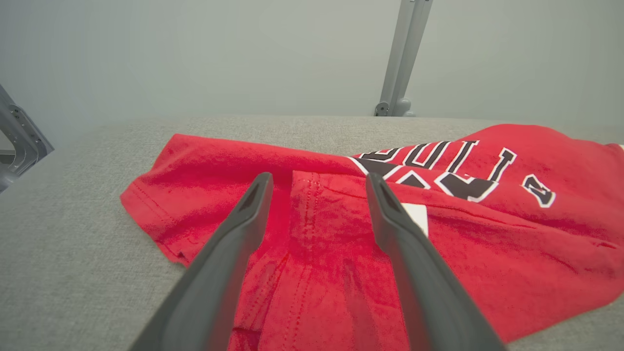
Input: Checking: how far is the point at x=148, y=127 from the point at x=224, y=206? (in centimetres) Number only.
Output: 19.8
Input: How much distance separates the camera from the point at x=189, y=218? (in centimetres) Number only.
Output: 15.9
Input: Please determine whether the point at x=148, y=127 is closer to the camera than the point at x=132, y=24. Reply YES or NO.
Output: YES
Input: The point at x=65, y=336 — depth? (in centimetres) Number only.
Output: 12.0
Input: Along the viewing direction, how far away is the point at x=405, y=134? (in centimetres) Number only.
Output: 28.6
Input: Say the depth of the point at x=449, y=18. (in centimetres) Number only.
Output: 50.8
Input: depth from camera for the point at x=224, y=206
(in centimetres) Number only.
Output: 16.8
